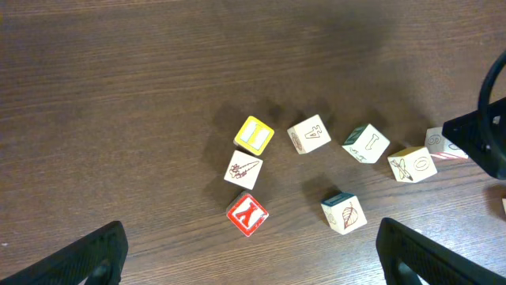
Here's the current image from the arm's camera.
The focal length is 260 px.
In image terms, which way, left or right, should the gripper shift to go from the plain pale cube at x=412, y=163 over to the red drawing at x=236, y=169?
Left
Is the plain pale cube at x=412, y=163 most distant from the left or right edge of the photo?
Left
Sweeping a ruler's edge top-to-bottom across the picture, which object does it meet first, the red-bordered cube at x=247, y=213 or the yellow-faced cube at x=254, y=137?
The yellow-faced cube
